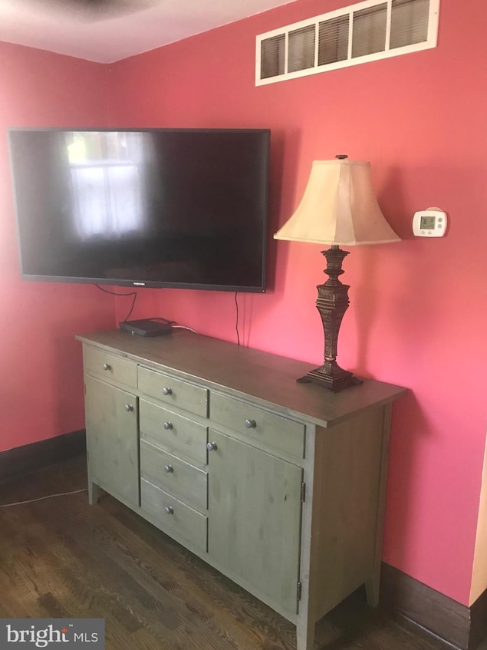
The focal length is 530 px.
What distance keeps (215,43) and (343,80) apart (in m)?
0.78

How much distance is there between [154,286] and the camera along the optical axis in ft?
8.31

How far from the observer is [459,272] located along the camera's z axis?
1.77 m

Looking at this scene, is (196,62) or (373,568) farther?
(196,62)

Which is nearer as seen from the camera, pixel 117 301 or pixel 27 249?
pixel 27 249

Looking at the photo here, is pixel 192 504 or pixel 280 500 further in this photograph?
pixel 192 504

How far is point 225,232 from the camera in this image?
232 centimetres

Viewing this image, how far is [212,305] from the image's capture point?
2.66m

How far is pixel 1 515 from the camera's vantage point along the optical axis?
2623 mm

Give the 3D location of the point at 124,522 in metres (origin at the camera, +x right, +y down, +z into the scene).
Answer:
(-0.58, 0.96, 2.57)

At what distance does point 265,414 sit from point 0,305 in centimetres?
176

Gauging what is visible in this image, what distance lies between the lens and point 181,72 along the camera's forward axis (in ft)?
8.63

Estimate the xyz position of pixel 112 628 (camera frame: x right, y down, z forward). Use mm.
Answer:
(-475, 1100, 1911)

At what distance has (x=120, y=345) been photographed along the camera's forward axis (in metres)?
2.44

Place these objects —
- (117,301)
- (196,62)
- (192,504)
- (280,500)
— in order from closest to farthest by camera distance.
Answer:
1. (280,500)
2. (192,504)
3. (196,62)
4. (117,301)

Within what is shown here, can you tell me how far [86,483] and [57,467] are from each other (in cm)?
27

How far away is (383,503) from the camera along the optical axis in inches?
79.1

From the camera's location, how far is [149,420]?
7.51 ft

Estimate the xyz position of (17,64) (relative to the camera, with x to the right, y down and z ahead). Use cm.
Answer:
(-116, -134, 271)

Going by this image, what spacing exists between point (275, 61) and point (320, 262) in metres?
0.86

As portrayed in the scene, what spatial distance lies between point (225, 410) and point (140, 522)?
1.00 meters

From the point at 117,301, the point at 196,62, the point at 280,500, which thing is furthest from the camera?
the point at 117,301

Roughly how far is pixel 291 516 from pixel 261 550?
23 cm
